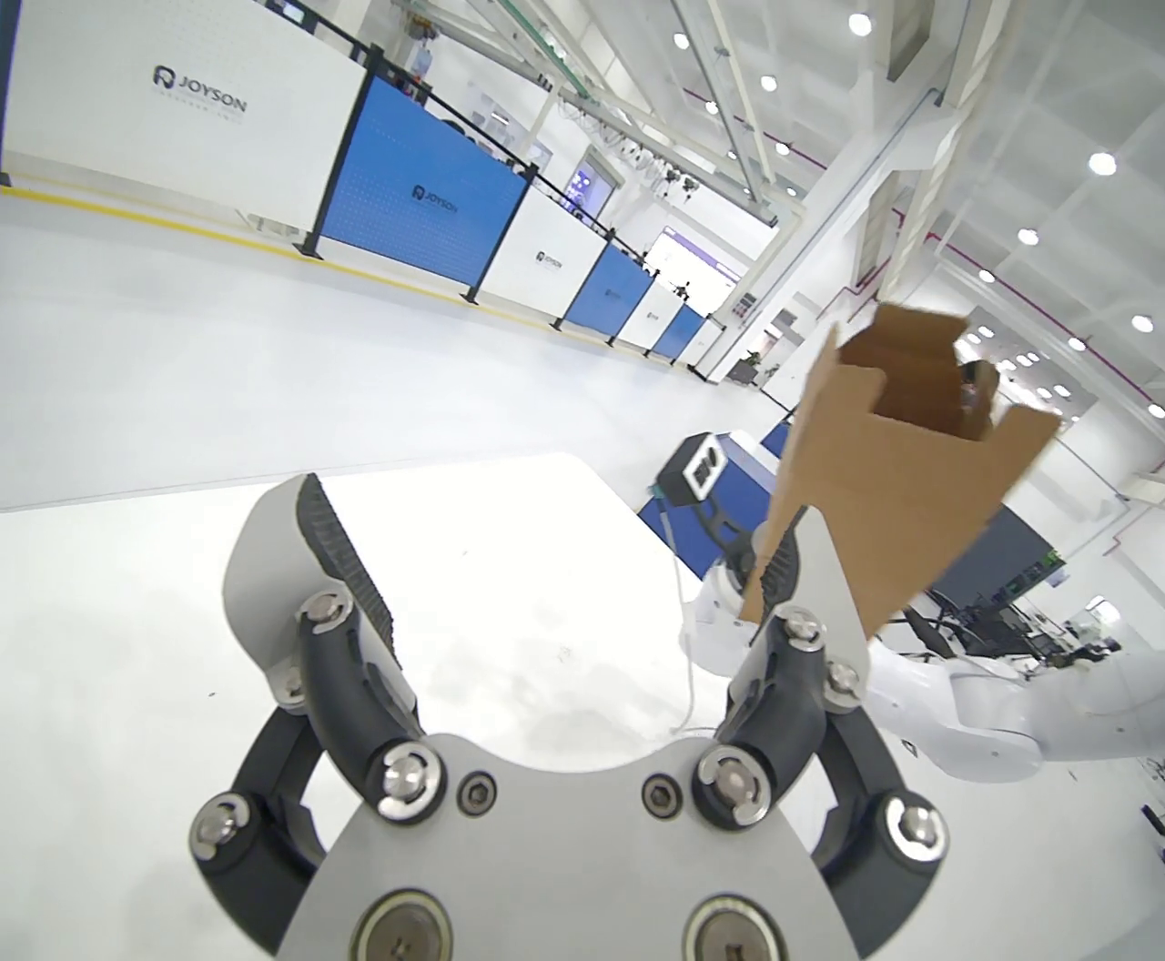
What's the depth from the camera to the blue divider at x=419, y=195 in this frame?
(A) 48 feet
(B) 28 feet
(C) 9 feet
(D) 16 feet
(C) 9 feet
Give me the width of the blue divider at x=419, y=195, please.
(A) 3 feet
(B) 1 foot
(A) 3 feet
